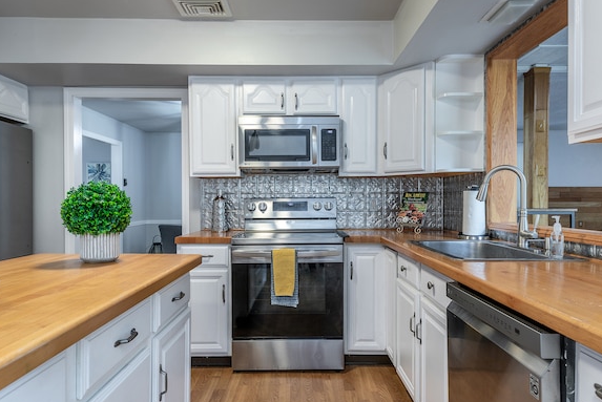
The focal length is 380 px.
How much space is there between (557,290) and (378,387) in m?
1.59

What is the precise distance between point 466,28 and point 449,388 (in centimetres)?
180

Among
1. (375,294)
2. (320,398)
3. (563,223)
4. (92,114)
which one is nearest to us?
(320,398)

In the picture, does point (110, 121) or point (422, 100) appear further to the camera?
point (110, 121)

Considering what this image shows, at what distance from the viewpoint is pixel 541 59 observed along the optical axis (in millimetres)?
3000

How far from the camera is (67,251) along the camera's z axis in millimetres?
3116

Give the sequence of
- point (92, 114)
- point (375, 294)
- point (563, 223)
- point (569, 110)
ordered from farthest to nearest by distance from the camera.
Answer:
point (92, 114) > point (563, 223) > point (375, 294) > point (569, 110)

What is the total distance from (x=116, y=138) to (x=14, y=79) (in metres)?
3.33

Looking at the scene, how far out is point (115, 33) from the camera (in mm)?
2572

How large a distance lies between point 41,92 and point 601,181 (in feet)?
22.8

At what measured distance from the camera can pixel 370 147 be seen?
281cm

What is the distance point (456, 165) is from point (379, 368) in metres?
1.48

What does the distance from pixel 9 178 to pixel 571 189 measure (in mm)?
6506

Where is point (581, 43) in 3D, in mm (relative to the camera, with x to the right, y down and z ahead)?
(879, -494, 1179)

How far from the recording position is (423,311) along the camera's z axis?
1.82m

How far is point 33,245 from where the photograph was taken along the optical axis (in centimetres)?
306

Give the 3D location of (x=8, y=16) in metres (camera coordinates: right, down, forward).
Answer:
(-1.95, -1.24, 2.55)

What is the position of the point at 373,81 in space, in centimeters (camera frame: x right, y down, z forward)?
(54, -89, 280)

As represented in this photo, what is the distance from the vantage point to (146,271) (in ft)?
4.23

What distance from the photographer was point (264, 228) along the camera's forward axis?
9.86 feet

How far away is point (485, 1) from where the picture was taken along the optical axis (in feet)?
5.75

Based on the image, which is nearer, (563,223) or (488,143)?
(488,143)

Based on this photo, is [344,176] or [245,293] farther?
[344,176]
